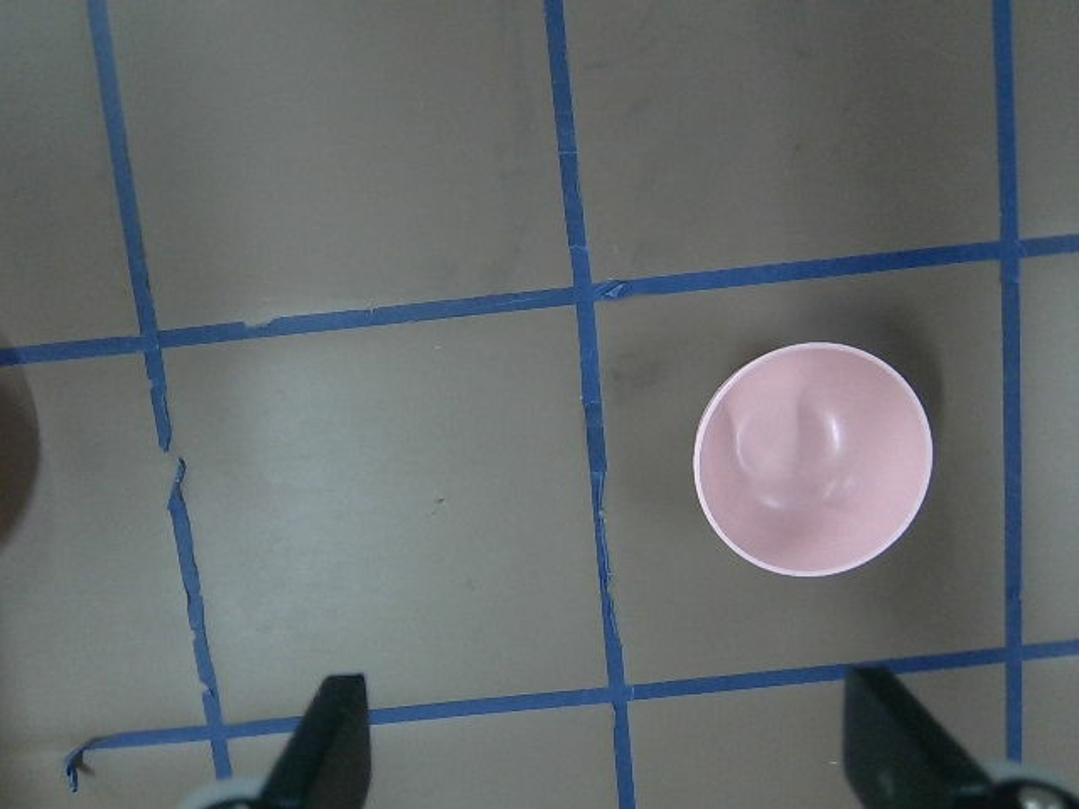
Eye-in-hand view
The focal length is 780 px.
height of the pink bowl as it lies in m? 0.052
